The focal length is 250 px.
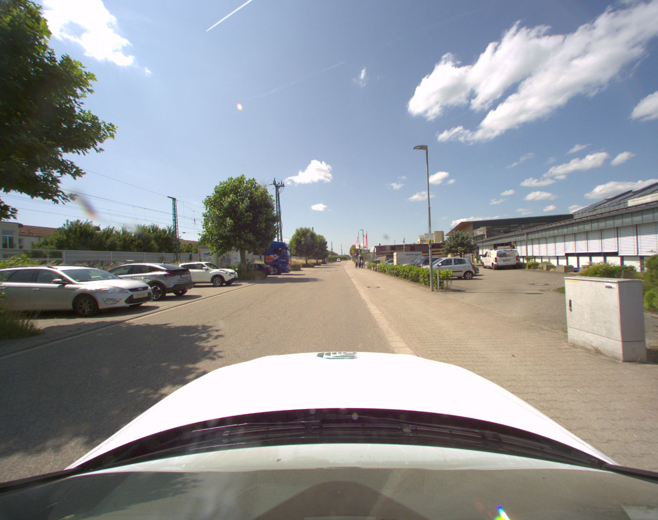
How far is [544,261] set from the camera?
19.0 metres

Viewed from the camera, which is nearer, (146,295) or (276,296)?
(146,295)

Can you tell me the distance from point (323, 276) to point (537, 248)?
18589mm

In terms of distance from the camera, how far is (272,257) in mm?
27530

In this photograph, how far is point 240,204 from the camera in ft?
62.6

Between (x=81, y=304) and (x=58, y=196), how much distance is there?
10.2ft

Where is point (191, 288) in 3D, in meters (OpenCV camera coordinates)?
(-6.42, 1.31, 11.10)

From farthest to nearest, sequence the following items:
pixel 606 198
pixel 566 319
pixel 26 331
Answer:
pixel 606 198 > pixel 26 331 > pixel 566 319

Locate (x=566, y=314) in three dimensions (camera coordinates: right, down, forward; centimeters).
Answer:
(393, 93, 416)

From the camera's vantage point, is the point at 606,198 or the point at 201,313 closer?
the point at 201,313

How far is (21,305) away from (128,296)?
7.40ft

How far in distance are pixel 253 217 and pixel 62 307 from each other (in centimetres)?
1619

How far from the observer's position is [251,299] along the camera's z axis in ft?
33.1

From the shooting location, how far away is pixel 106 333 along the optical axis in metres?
5.47

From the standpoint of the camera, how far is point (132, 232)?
3880cm

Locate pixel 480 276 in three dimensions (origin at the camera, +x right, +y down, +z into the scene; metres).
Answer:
(10.69, 1.29, 17.87)

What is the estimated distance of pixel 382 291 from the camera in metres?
11.5

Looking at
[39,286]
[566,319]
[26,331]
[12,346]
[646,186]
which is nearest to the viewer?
[566,319]

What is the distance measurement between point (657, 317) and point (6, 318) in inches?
434

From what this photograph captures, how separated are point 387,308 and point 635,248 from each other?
1394cm

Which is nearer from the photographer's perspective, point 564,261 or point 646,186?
point 564,261

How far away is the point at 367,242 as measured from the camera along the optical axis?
2315 inches

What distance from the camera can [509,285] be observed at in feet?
40.8
